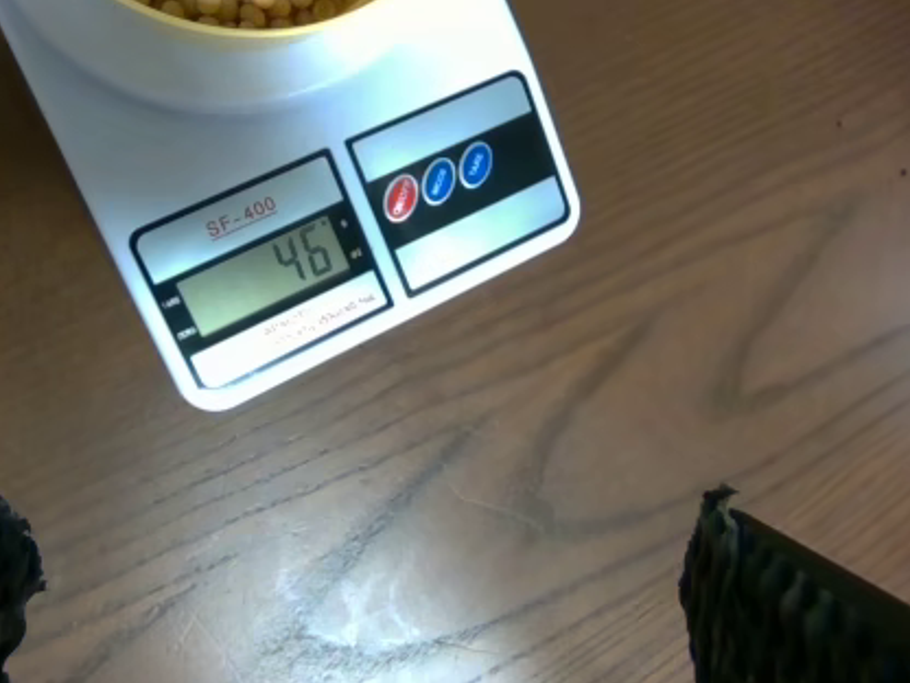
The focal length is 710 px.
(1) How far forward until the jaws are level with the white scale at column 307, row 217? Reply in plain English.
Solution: The white scale at column 307, row 217 is 14.1 centimetres ahead.
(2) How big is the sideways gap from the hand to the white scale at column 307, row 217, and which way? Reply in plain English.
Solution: Looks like 1.8 centimetres to the left.
